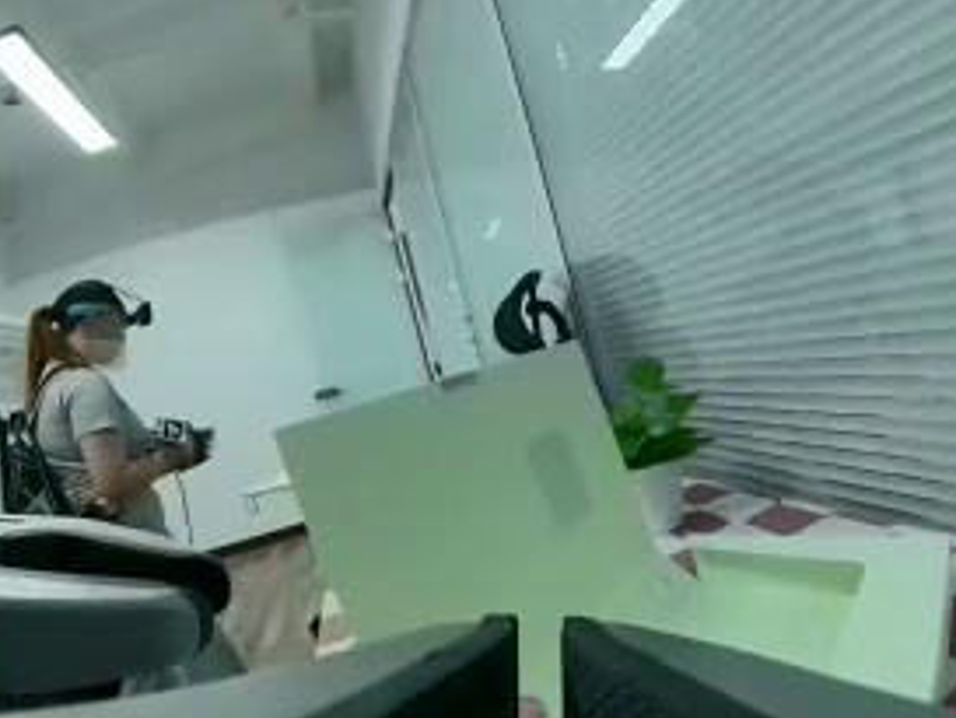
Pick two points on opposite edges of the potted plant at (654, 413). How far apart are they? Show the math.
True size ≈ 19.3 cm
Edge pixels: (636, 360), (682, 497)
Size in pixels = √((682 - 636)² + (497 - 360)²) = 145 px
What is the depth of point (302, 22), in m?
2.99
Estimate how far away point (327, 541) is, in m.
0.33
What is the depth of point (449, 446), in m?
0.40
